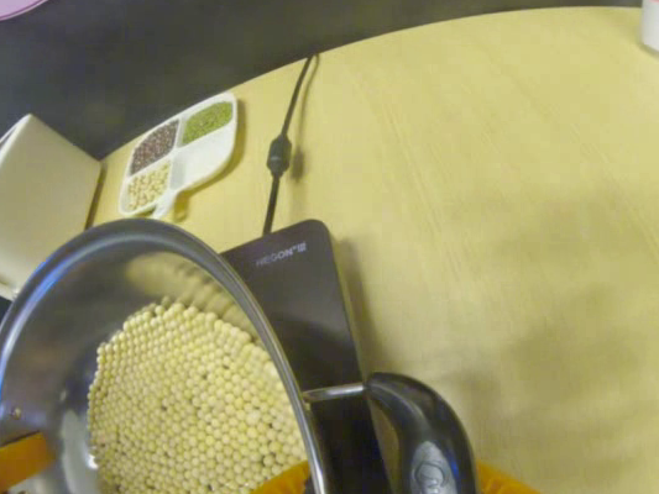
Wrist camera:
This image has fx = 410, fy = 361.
- distance from camera to the surface at (352,369): 18 cm.
- depth reading for the surface at (294,53): 46 cm.
- the surface at (99,326) depth estimate: 23 cm.
